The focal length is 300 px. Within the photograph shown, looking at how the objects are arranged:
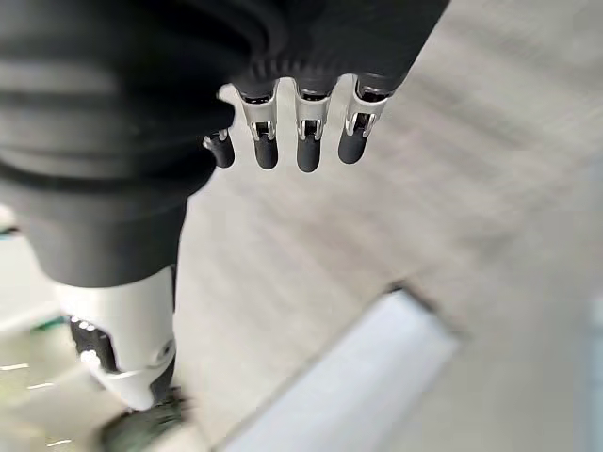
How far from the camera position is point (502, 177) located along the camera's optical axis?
1.768ft

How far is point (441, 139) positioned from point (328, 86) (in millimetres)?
597

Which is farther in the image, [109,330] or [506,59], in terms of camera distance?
[506,59]

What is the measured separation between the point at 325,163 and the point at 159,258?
0.783 metres

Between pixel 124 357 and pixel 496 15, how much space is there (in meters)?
0.661

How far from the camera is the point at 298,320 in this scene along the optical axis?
1194 mm

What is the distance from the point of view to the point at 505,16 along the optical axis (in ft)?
1.502

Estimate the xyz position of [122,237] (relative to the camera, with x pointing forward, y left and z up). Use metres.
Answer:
(0.061, 0.033, 0.000)

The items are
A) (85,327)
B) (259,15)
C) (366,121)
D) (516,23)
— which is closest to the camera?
(259,15)

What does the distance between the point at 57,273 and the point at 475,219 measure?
2.216ft

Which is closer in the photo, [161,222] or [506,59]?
[161,222]

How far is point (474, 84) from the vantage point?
0.521 meters

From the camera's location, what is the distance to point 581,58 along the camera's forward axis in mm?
415

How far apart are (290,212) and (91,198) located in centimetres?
95.1

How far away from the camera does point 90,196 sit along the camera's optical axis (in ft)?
0.172

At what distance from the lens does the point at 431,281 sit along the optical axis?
69.3cm

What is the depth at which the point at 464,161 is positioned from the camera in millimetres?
574

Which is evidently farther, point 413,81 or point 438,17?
point 413,81

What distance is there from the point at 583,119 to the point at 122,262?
632 mm

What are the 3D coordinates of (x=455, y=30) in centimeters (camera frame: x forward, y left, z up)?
(51.3, -29.0, 36.1)

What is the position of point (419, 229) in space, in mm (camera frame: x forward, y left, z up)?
(678, -302, 25)

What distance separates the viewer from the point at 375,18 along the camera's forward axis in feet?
0.212

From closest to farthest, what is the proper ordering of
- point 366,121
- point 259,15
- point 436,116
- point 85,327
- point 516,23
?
point 259,15
point 85,327
point 366,121
point 516,23
point 436,116
